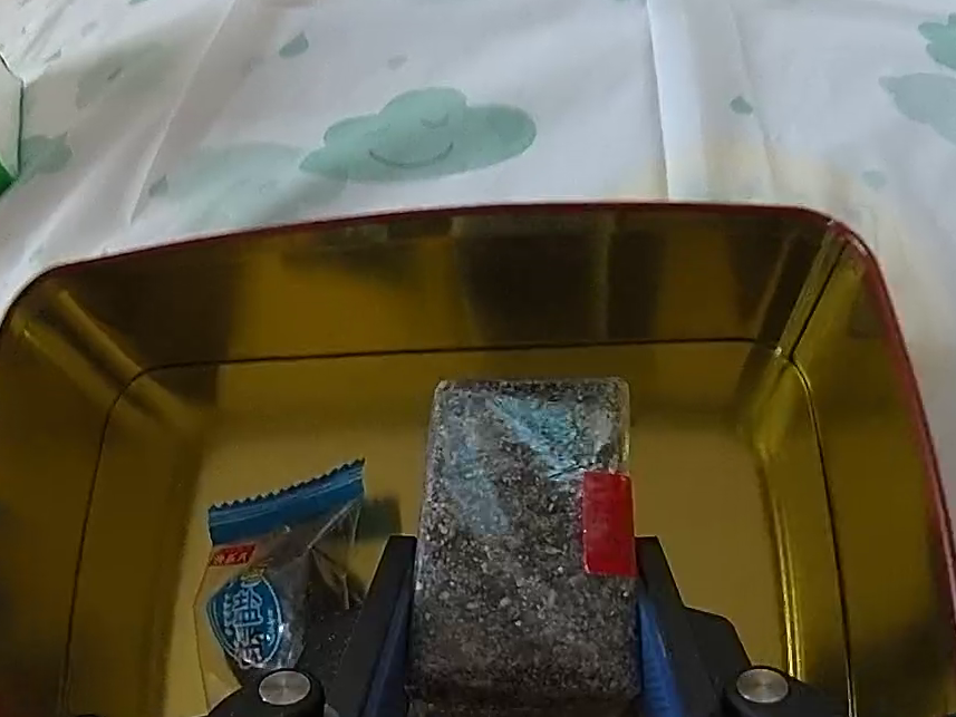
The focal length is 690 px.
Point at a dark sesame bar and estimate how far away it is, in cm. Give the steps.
Location: (525, 551)
Edges: (417, 559), (634, 554)
Size in pixels = √((634 − 417)² + (559 − 554)²) = 217 px
Physical size ≈ 3.4 cm
Depth = focal length × physical size ÷ size in pixels = 690 × 3.4 ÷ 217 = 10.8 cm
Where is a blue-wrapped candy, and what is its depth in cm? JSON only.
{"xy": [280, 573], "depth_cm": 11.7}
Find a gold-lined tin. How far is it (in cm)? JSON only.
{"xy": [442, 283], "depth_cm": 13.5}
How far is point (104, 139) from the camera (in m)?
0.218
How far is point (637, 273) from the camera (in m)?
0.130
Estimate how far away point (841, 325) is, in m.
0.119
